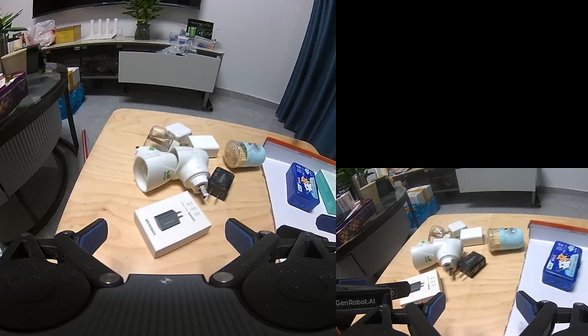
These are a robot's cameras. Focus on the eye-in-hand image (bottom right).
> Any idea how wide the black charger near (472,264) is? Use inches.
Maybe 1.5 inches.
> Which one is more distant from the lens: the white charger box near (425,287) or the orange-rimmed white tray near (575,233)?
The orange-rimmed white tray.
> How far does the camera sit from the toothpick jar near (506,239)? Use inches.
Depth: 12.1 inches.
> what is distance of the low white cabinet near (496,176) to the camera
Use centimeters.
Close to 104.4 centimeters.
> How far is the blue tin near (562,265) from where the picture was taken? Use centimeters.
Around 23.8 centimeters.
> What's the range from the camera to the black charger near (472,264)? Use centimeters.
The camera is 28.9 centimeters from the black charger near (472,264).
